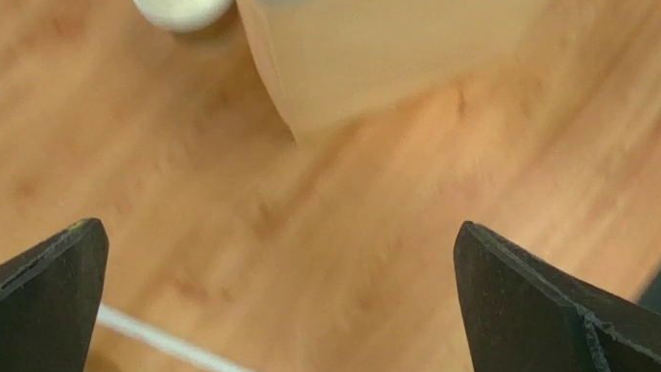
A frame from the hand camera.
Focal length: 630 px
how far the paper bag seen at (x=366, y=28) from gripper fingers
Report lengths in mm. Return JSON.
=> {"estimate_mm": 235}
